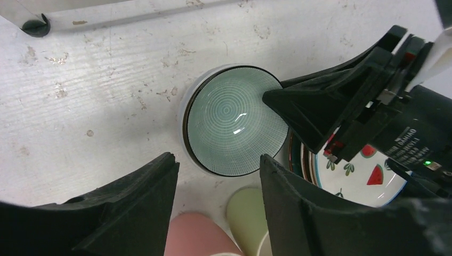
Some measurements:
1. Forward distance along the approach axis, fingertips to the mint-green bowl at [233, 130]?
Roughly 8.2 cm.
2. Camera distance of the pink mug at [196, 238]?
Roughly 22.7 cm from the viewpoint.
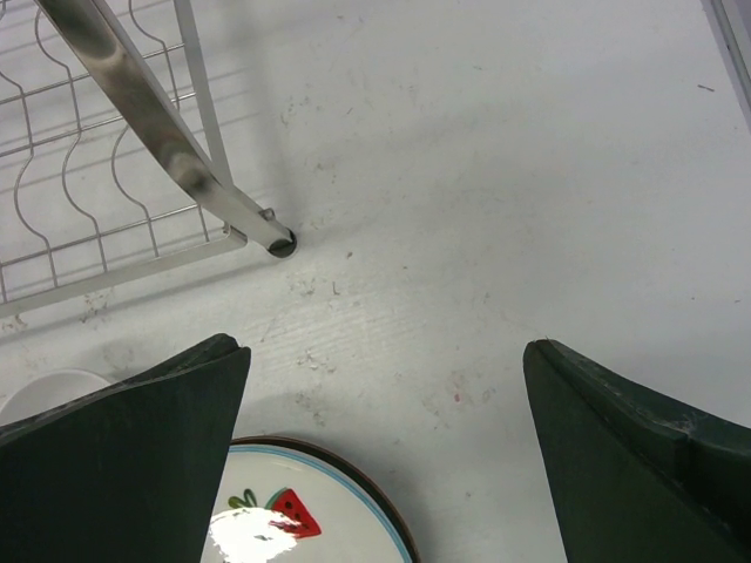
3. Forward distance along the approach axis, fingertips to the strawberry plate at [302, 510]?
Roughly 0.8 cm.
